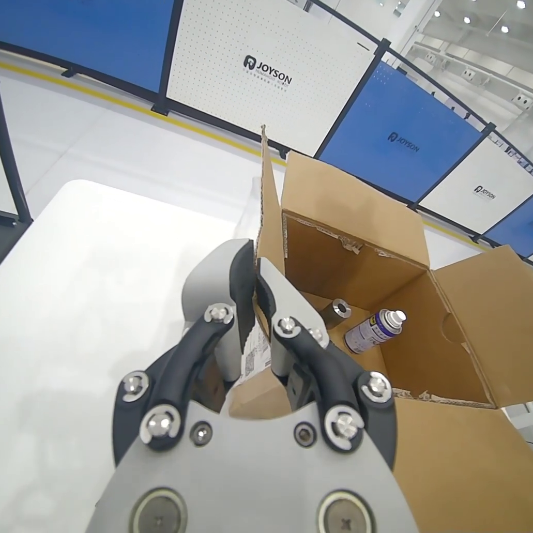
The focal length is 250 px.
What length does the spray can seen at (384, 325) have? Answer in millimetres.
105 mm

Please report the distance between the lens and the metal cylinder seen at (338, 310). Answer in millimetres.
399 mm

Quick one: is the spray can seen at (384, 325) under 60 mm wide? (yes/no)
Yes

